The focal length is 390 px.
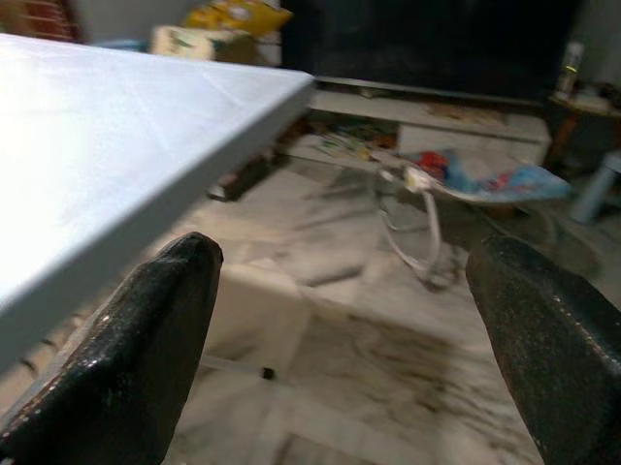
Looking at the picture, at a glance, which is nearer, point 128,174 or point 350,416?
point 128,174

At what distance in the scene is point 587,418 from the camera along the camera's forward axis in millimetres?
63

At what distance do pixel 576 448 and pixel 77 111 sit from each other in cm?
55.6

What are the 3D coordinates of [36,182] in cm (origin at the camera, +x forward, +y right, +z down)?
(33.8, -23.5, -3.8)

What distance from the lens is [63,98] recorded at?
0.521 meters

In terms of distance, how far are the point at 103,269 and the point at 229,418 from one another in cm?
73.2

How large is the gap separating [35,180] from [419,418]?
0.867m

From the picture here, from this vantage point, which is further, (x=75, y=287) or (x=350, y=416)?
(x=350, y=416)

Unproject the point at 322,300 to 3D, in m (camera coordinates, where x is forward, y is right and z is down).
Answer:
(1.155, 0.035, 0.213)

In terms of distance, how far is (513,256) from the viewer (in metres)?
0.084

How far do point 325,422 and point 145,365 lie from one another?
916 millimetres

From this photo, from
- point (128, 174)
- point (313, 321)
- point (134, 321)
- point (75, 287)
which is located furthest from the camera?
point (313, 321)

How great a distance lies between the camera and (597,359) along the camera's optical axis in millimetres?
60

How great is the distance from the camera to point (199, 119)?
456 mm

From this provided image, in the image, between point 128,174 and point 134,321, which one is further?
point 128,174

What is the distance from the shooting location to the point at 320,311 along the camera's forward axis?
112.4 cm

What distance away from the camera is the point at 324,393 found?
3.044ft

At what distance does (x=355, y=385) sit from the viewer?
94.3 cm

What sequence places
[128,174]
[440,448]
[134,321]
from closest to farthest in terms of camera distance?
[134,321], [128,174], [440,448]

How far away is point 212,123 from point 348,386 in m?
0.730

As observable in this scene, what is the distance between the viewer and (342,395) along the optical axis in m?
0.924

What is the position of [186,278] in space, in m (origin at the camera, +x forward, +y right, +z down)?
(0.076, -0.024, 0.010)

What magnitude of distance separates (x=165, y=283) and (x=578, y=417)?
0.240 ft
